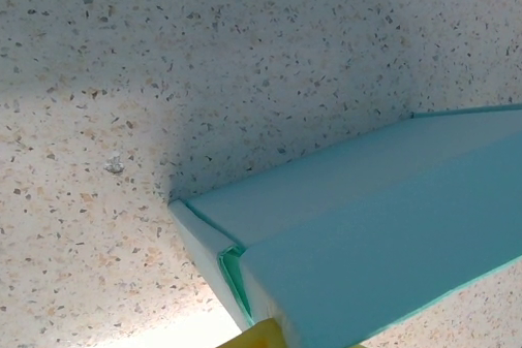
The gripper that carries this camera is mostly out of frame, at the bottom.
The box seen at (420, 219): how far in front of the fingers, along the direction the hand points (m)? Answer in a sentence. The approach-axis offset between the TCP and the box seen at (420, 219) is 0.018 meters.
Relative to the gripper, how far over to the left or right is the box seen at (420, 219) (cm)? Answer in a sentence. The side-to-side move that centers the gripper on the box seen at (420, 219) is 3.1 centimeters right.
